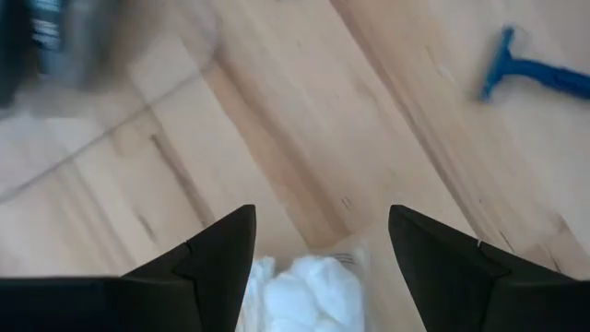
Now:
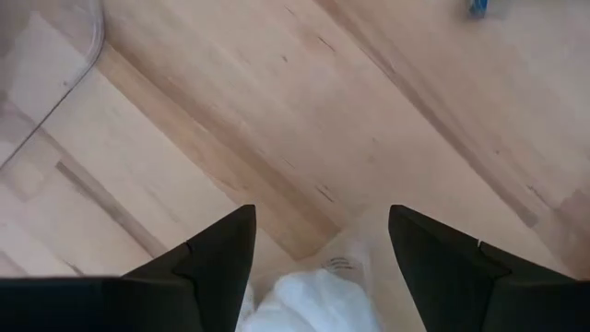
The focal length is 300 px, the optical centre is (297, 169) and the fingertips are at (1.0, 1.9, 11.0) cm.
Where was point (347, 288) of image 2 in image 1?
[347, 274]
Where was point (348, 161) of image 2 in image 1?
[368, 182]
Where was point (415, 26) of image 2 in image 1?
[437, 96]
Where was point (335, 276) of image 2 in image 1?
[339, 263]
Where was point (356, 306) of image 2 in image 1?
[351, 290]
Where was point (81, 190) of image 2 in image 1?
[163, 159]
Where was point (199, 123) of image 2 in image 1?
[266, 130]
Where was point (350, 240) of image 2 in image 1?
[356, 244]
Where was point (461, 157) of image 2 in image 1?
[452, 197]
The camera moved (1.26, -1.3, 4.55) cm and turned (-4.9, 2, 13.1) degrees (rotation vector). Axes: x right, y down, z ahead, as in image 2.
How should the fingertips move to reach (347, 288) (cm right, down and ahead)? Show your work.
Match in image 1: (347, 274)
Lens distortion: small
Without the rotation = (347, 274) rotated by (4.9, -2, -13.1) degrees = (354, 233)
Shift in y = 233 - 288 = -55 px
Pixels from centre = 233 - 169 = 64 px
Depth = (focal length * move down - pixels from centre * move ahead) / shift = (300 * (-1.3) - 64 * 4.55) / (-55) = (-390 - 291.2) / (-55) = -681.2 / (-55) = 12.4 cm
Right of the camera = (x - centre x) * depth / focal length = (347 - 297) * 12.4 / 300 = 2.1 cm
Down from the camera = (y - centre y) * depth / focal length = (288 - 169) * 12.4 / 300 = 4.9 cm
Offset = (right, down, depth) - fingertips = (2.1, 4.9, 12.4) - (1.0, 1.9, 11.0) = (1.1, 3.0, 1.4) cm
Between the fingers? no
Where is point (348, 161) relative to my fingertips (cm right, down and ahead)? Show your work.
Match in image 1: (368, 182)
Lens distortion: small
Without the rotation = (368, 182) rotated by (4.9, -2, -13.1) degrees = (355, 141)
Shift in y = 141 - 161 = -20 px
Pixels from centre = 141 - 169 = -28 px
Depth = (focal length * move down - pixels from centre * move ahead) / shift = (300 * (-1.3) - (-28) * 4.55) / (-20) = (-390 - (-127.4)) / (-20) = -262.6 / (-20) = 13.1 cm
Right of the camera = (x - centre x) * depth / focal length = (348 - 297) * 13.1 / 300 = 2.2 cm
Down from the camera = (y - centre y) * depth / focal length = (161 - 169) * 13.1 / 300 = -0.3 cm
Offset = (right, down, depth) - fingertips = (2.2, -0.3, 13.1) - (1.0, 1.9, 11.0) = (1.2, -2.2, 2.1) cm
Between the fingers? no
